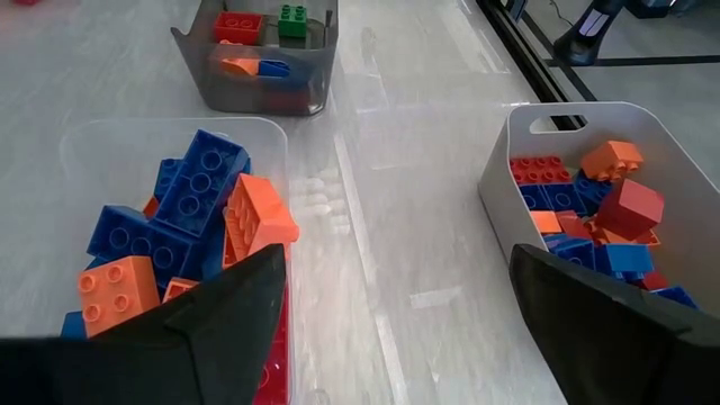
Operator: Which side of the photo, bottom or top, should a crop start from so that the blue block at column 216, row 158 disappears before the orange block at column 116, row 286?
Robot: top
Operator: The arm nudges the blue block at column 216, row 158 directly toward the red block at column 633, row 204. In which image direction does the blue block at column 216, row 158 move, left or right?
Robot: right
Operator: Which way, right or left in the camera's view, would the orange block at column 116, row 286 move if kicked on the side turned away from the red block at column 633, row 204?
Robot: right
